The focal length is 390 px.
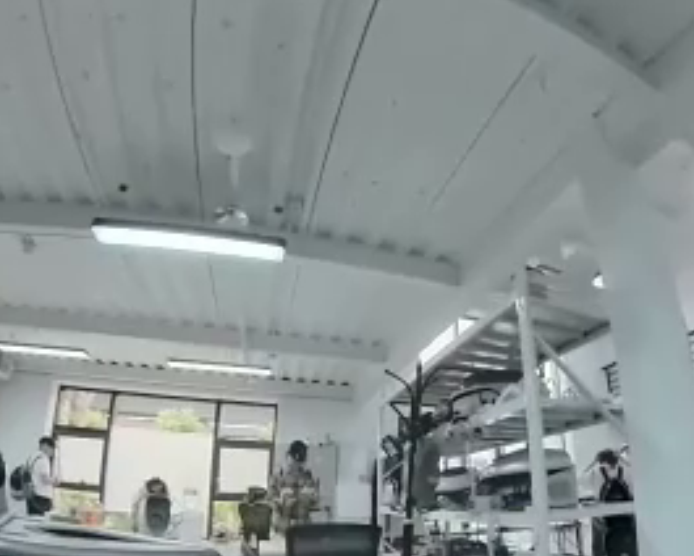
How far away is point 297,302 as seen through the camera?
3.628 meters

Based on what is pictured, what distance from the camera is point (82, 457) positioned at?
4716 millimetres

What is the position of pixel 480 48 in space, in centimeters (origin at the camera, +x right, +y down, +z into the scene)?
(50.0, -97.7, 155.9)

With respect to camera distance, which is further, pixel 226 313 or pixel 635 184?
pixel 226 313

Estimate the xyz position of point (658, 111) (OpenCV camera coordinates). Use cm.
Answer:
(121.5, -77.7, 133.7)

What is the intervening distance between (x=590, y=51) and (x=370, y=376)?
13.344 feet

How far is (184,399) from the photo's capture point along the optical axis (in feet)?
17.246

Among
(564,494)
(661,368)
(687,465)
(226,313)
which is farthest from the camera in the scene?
(226,313)

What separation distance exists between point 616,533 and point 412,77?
3224 millimetres

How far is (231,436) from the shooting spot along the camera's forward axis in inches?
200.14

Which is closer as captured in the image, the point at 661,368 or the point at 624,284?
the point at 661,368

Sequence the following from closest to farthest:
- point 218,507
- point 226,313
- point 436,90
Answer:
1. point 436,90
2. point 226,313
3. point 218,507

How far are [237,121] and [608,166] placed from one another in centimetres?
161.6

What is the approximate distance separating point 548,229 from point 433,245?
843 millimetres

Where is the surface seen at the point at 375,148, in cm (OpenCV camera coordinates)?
(13.4, -67.3, 210.1)

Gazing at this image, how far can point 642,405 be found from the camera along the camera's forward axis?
3.546 feet

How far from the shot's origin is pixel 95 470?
4.675 metres

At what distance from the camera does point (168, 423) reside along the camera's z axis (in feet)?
16.681

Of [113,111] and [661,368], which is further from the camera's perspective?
[113,111]

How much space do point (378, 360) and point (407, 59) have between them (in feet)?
10.533

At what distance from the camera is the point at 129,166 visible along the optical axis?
89.23 inches

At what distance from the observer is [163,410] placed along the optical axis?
514.8 centimetres

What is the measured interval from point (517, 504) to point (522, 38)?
1.883 metres
